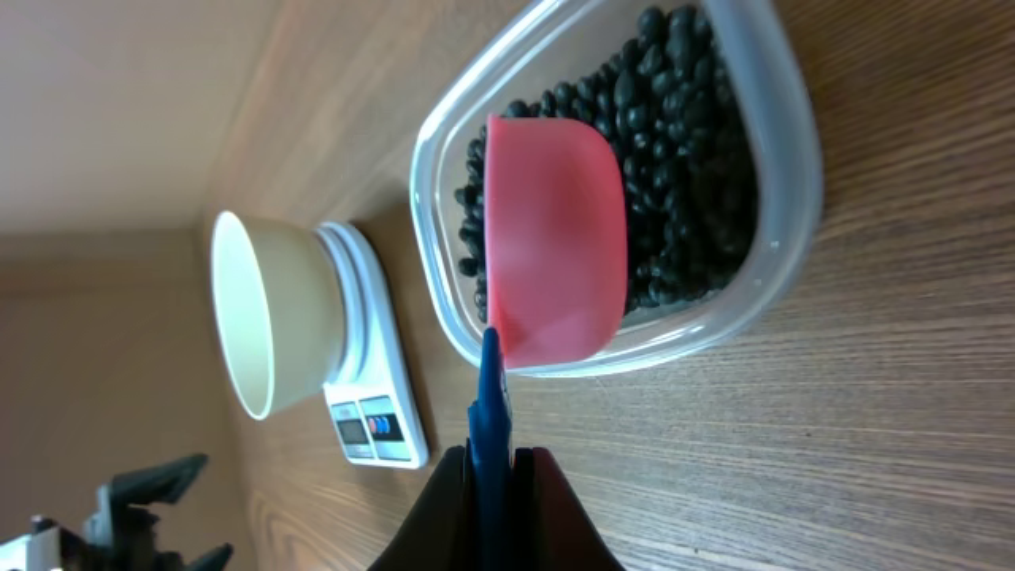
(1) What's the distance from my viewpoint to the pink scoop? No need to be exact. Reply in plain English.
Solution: Maybe 13 centimetres.
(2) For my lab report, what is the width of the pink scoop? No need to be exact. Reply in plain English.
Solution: 4 centimetres, roughly.
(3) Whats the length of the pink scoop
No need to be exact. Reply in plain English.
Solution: 7 centimetres or so.
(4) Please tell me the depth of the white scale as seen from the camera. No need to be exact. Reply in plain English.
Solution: Somewhere near 43 centimetres.
